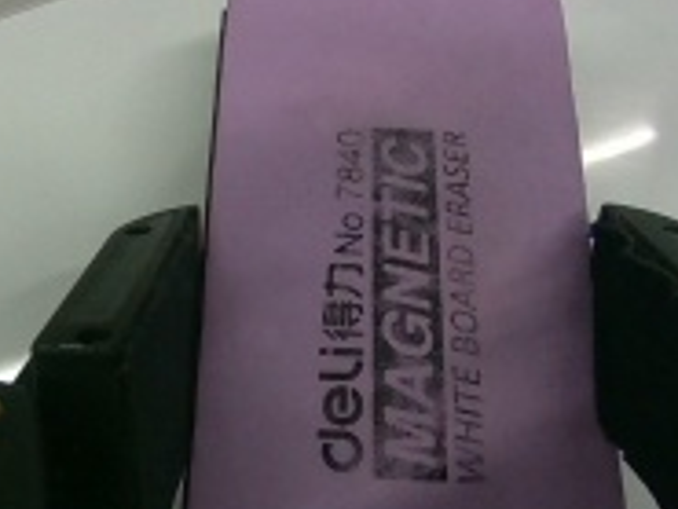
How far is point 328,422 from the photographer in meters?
0.083

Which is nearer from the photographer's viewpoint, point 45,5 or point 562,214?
point 562,214

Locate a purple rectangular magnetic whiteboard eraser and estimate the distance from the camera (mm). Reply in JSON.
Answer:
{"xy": [397, 335], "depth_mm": 88}

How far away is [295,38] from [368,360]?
0.043 m

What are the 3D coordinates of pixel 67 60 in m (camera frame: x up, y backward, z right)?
(0.037, -0.148, -0.051)

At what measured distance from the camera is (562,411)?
0.086m

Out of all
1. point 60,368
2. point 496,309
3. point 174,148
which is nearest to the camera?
point 60,368

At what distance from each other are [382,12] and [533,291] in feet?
0.136

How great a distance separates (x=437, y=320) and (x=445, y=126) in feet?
0.082

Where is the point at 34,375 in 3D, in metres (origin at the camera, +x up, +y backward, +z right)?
(-0.011, -0.069, -0.027)

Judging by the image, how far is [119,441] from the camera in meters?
0.070

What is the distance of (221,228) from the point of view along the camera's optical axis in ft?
0.300

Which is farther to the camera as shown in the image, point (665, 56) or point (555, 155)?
point (665, 56)

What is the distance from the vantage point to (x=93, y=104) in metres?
0.145

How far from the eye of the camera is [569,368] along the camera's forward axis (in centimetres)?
8.8

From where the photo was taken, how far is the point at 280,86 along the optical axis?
0.099 metres

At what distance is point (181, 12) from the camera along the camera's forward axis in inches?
6.02

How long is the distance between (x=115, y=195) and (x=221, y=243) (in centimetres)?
5.4
